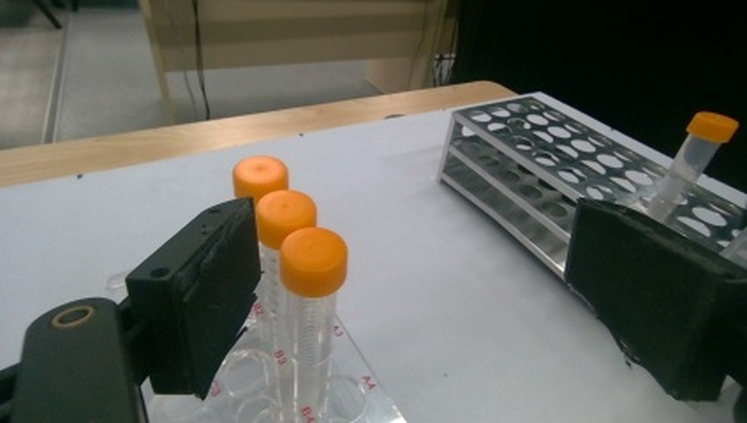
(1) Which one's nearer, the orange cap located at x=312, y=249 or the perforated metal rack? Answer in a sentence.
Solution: It looks like the orange cap is nearer.
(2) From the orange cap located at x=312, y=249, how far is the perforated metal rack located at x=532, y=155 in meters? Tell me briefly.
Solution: About 0.220 m.
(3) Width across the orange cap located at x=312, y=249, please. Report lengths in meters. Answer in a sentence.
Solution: I'd put it at 0.019 m.
